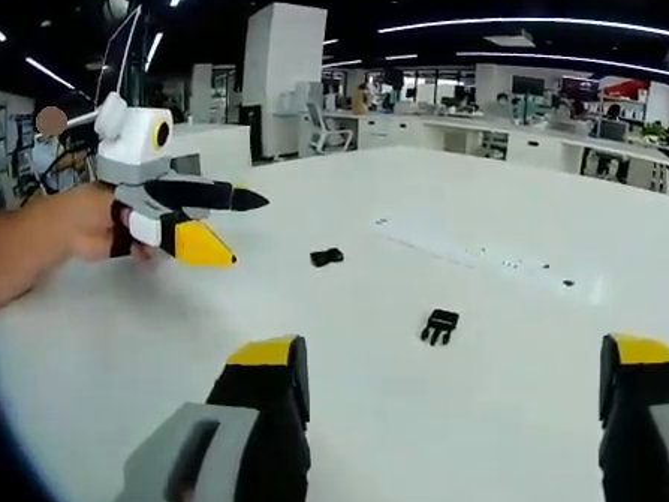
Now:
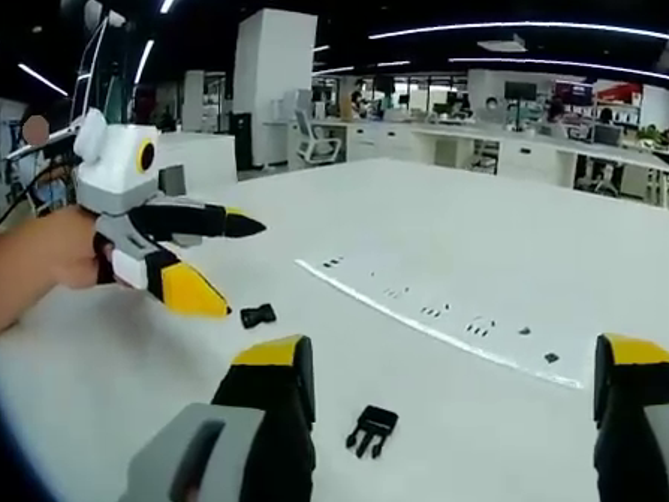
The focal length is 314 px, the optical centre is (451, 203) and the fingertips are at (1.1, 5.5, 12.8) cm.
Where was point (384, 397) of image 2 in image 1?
[444, 306]
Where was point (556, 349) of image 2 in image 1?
[570, 278]
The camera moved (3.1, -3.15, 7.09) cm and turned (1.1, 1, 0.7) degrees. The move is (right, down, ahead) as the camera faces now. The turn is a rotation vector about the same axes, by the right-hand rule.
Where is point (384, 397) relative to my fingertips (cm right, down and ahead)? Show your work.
Same point in image 1: (444, 306)
Lens distortion: too large to triangulate
Depth by eye ~ 15.6 cm
Right of the camera ~ -3.9 cm
Down from the camera ~ 11.4 cm
From the fingertips = (right, down, depth) - fingertips = (-3.9, 11.4, 15.6) - (1.1, 5.5, 12.8) = (-5.0, 5.9, 2.8) cm
If I closed now, would that point be between the fingertips? no
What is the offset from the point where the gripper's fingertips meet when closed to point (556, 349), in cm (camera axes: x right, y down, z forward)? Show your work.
Same point in image 1: (570, 278)
Lens distortion: too large to triangulate
Depth by eye ~ 20.3 cm
Right of the camera ~ 7.6 cm
Down from the camera ~ 10.7 cm
From the fingertips = (right, down, depth) - fingertips = (7.6, 10.7, 20.3) - (1.1, 5.5, 12.8) = (6.5, 5.2, 7.5) cm
If I closed now, would that point be between the fingertips? no
